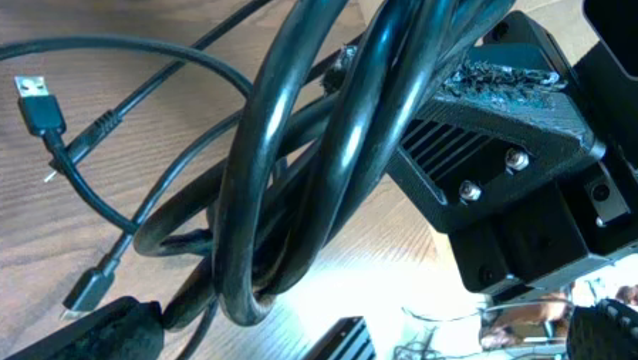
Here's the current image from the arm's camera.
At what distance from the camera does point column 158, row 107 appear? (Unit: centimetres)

Around 42.9 centimetres

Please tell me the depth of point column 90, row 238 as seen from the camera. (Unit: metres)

Around 0.354 metres

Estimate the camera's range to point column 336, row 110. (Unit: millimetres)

Around 85 millimetres

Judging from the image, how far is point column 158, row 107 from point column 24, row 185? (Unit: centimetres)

Around 13.4 centimetres

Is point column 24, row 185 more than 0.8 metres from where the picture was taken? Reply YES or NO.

NO

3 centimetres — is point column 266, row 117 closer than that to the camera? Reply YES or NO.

NO

